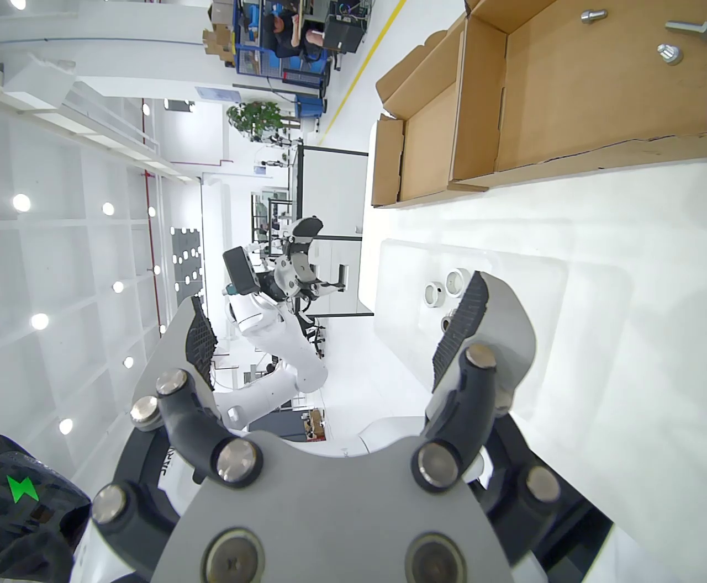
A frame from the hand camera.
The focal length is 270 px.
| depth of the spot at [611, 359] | 23 centimetres |
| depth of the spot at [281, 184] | 593 centimetres |
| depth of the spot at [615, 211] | 22 centimetres |
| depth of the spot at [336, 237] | 118 centimetres |
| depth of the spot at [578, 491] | 25 centimetres |
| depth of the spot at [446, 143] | 47 centimetres |
